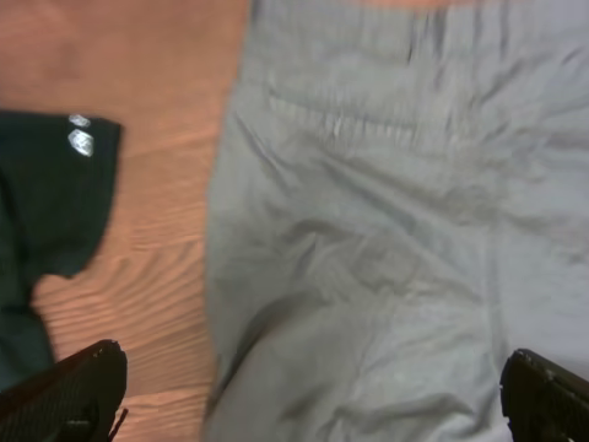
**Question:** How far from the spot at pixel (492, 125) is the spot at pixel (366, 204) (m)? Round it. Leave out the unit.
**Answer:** 0.13

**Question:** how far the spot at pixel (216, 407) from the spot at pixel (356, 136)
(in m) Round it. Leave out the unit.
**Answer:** 0.27

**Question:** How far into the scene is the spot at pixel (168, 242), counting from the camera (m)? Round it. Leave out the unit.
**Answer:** 0.36

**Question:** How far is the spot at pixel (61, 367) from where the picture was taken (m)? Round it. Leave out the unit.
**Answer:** 0.08

